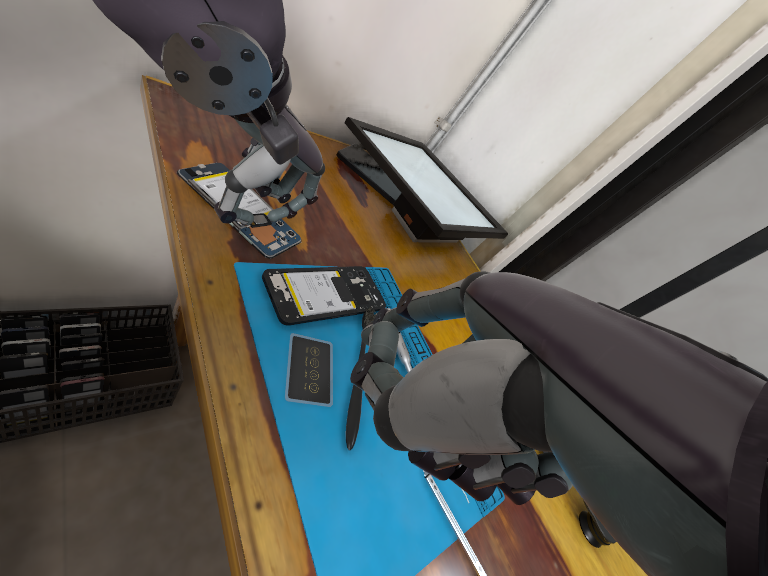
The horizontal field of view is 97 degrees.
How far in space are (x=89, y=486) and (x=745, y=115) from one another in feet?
4.779

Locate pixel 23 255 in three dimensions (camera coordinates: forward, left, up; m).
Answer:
(0.680, 0.719, 0.065)

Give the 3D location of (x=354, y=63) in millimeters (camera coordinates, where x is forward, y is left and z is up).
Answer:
(635, 55, 418)

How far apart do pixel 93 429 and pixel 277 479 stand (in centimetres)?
83.0

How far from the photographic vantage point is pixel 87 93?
508 millimetres

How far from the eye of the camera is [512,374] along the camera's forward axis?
80 mm

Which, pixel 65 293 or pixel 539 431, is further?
pixel 65 293

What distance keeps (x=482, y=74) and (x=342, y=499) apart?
85.0 cm

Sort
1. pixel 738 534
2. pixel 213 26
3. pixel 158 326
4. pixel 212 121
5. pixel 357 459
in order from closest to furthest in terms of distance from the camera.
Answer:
pixel 738 534
pixel 213 26
pixel 357 459
pixel 212 121
pixel 158 326

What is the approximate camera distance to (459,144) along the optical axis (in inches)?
32.67

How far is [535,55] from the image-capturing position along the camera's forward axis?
27.31 inches

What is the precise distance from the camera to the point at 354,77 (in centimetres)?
65.7

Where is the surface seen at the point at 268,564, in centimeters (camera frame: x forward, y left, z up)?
(25.2, 8.5, -20.5)

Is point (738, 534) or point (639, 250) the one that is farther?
point (639, 250)

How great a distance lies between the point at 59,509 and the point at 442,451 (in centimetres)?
102.3

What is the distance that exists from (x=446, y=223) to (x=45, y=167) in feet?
2.230

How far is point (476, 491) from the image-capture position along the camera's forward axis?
0.413 ft

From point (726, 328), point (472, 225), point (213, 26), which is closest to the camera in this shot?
point (213, 26)

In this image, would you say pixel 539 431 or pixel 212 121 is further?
pixel 212 121

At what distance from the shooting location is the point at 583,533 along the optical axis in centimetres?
45.4

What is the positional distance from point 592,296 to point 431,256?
2.189 meters

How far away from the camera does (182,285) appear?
347mm

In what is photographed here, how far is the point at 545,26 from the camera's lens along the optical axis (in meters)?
0.679
